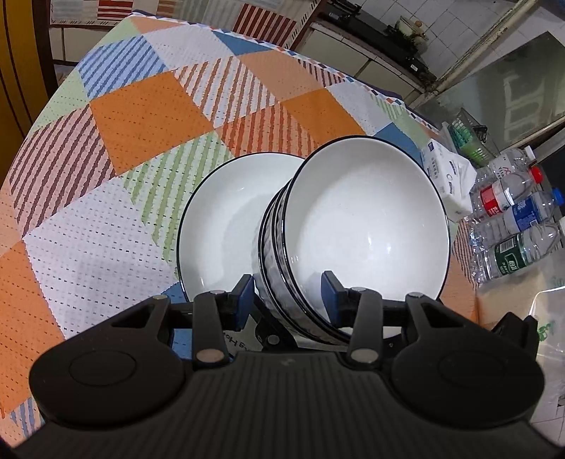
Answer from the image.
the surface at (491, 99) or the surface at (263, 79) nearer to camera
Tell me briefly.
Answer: The surface at (263, 79) is closer to the camera.
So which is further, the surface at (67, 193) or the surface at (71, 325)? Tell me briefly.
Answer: The surface at (67, 193) lies farther out.
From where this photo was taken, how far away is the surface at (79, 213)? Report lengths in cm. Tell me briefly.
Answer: Maybe 18.7 cm.
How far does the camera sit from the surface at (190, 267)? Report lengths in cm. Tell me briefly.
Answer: The surface at (190, 267) sits about 17.3 cm away.
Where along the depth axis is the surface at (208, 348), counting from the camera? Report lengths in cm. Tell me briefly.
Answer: Estimated at 6.3 cm.
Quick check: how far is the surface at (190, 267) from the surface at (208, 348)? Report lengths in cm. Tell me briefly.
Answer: It's about 11.9 cm.
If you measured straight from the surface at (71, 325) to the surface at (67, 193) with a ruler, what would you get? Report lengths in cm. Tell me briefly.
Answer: It comes to 12.2 cm.
